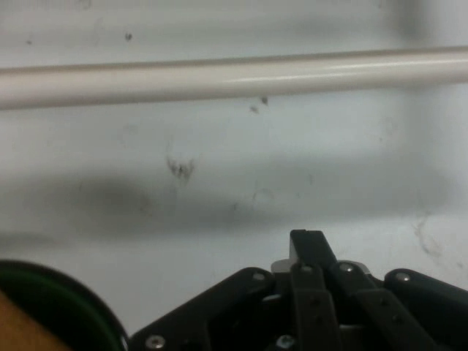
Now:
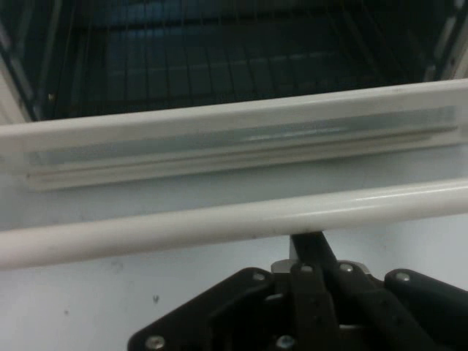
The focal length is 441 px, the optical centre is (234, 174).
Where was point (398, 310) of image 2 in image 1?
on the gripper
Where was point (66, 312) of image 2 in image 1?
[21, 44]
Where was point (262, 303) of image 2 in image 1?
moved
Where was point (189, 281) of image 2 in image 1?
[159, 25]
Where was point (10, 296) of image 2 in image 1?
out of view
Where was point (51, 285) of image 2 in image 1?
[3, 18]
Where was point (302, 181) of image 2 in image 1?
out of view
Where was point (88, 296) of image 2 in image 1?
[45, 31]
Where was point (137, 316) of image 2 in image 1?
[101, 54]
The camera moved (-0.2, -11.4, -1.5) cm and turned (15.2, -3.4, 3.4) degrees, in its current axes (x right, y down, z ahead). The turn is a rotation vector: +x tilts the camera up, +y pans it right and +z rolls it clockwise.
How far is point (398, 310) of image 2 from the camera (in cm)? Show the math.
Match in image 1: it moves with the camera, so can't triangulate
Estimated depth ≈ 10.9 cm
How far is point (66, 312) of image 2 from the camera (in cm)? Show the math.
Match in image 1: (21, 44)
Lens distortion: small
With the camera's turn undone = (21, 44) rotated by (-15.2, 3.4, -3.4) degrees = (56, 177)
Disparity in y = 177 − 312 = -135 px
Pixels from centre = 177 − 174 = 3 px
Depth = (focal length × move down − pixels from centre × move ahead) / disparity = (441 × (-11.4) − 3 × (-1.5)) / (-135) = (-5027.4 − (-4.5)) / (-135) = -5022.9 / (-135) = 37.2 cm
